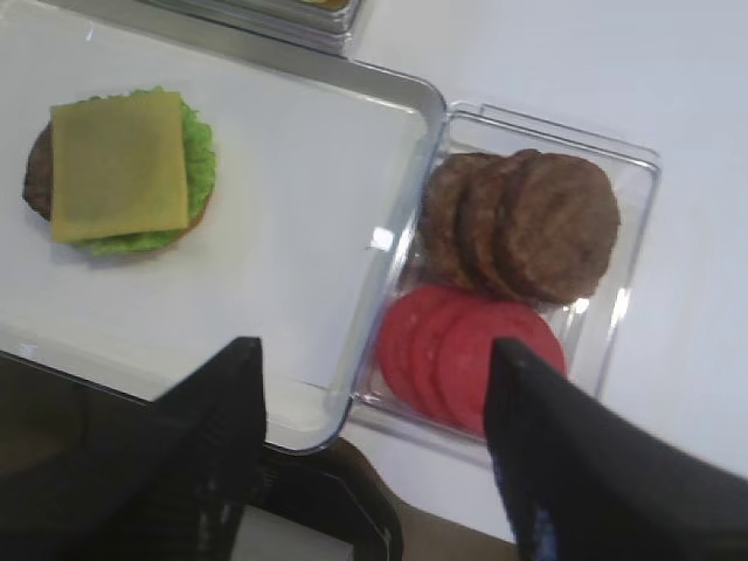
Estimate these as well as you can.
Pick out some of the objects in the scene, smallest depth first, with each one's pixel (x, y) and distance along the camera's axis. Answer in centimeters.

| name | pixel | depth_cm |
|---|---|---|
| brown burger patty | [479, 208] | 33.0 |
| brown burger patty | [444, 189] | 33.3 |
| red tomato slice | [464, 357] | 33.7 |
| brown burger patty | [556, 240] | 34.3 |
| yellow cheese slice | [119, 168] | 35.7 |
| brown burger patty | [39, 182] | 36.0 |
| clear plastic container | [586, 329] | 37.3 |
| green lettuce leaf | [200, 158] | 38.0 |
| white tray | [325, 160] | 40.1 |

